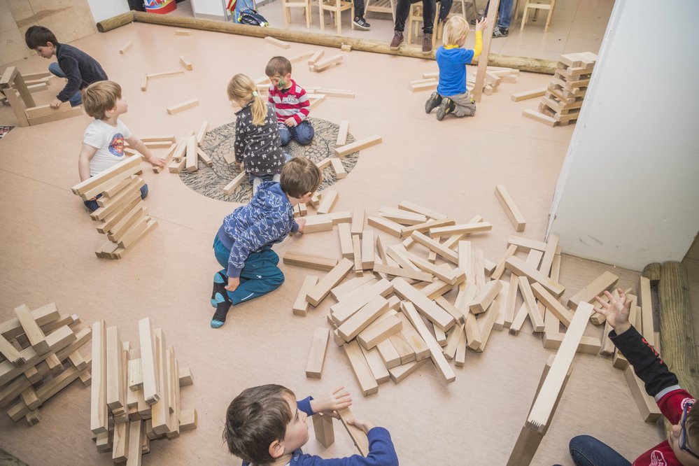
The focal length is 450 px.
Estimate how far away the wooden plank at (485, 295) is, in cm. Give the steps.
Endpoints: (499, 280), (473, 314)
Actual span ≈ 32.0 cm
Span in pixels = √((499 − 473)² + (314 − 280)²) = 43 px
Distance = focal length × actual span ÷ span in pixels = 450 × 32.0 ÷ 43 = 334.9 cm
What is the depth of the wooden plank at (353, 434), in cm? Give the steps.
Endpoints: (341, 410), (366, 454)
Actual span ≈ 25.9 cm
Span in pixels = √((366 − 341)² + (454 − 410)²) = 51 px
Distance = focal length × actual span ÷ span in pixels = 450 × 25.9 ÷ 51 = 228.5 cm
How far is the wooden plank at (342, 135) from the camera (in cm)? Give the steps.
Endpoints: (344, 120), (340, 146)
Actual span ≈ 32.5 cm
Span in pixels = √((344 − 340)² + (146 − 120)²) = 26 px
Distance = focal length × actual span ÷ span in pixels = 450 × 32.5 ÷ 26 = 562.5 cm
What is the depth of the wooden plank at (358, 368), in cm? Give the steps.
Endpoints: (349, 342), (372, 394)
Actual span ≈ 38.2 cm
Span in pixels = √((372 − 349)² + (394 − 342)²) = 57 px
Distance = focal length × actual span ÷ span in pixels = 450 × 38.2 ÷ 57 = 301.6 cm
